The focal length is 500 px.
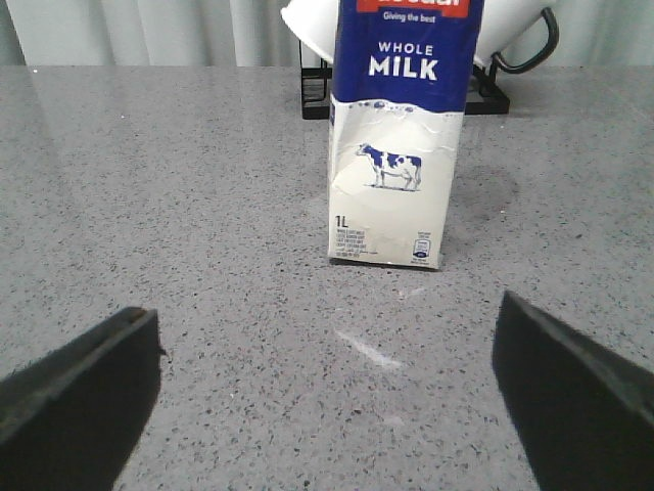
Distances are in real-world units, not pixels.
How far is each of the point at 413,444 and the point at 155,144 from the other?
383 mm

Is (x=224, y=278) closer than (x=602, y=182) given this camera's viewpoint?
Yes

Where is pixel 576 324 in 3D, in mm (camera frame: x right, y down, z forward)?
(143, 59, 291)

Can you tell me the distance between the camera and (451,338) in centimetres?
28.4

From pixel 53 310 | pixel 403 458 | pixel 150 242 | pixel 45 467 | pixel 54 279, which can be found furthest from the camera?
pixel 150 242

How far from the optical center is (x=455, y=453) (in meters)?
0.227

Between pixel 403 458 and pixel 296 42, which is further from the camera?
pixel 296 42

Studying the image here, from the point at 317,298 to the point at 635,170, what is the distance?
316mm

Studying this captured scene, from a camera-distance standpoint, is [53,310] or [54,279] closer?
[53,310]

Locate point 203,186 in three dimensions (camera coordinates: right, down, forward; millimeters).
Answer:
(-106, -31, 429)

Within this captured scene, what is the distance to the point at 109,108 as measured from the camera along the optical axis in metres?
0.576

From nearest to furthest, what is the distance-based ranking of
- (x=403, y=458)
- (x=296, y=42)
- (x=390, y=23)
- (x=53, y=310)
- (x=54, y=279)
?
(x=403, y=458), (x=390, y=23), (x=53, y=310), (x=54, y=279), (x=296, y=42)

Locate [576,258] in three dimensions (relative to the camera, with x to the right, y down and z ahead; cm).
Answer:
(16.8, 2.4, 34.1)

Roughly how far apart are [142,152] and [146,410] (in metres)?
0.428

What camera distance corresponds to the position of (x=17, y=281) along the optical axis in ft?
1.083

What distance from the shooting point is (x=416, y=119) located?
27.3cm

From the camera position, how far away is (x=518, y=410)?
0.092 metres

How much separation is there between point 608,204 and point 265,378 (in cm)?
30.3

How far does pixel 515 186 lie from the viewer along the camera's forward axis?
42.2 cm

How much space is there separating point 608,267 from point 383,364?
0.173 m

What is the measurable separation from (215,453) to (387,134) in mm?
184

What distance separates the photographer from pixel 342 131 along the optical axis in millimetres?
283

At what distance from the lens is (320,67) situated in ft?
2.116
